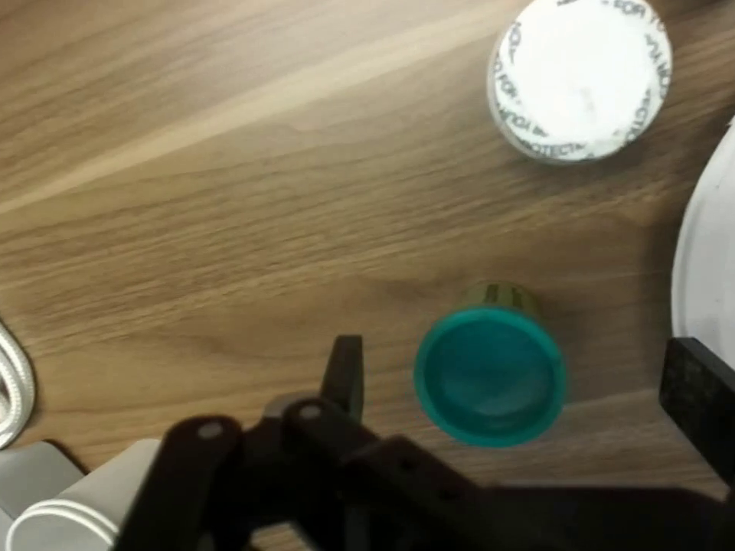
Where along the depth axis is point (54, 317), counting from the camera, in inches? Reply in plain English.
The estimated depth of point (54, 317) from the camera is 11.8 in.
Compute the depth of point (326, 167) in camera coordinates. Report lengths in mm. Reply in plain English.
Looking through the camera, point (326, 167) is about 236 mm away.
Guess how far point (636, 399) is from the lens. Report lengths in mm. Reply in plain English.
The range from the camera to point (636, 399) is 226 mm.
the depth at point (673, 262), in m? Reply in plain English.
Point (673, 262) sits 0.208 m from the camera.
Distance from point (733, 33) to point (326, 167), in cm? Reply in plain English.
The vector from point (326, 167) to point (733, 33) has a length of 15.5 cm.
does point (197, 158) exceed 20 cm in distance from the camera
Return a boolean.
true
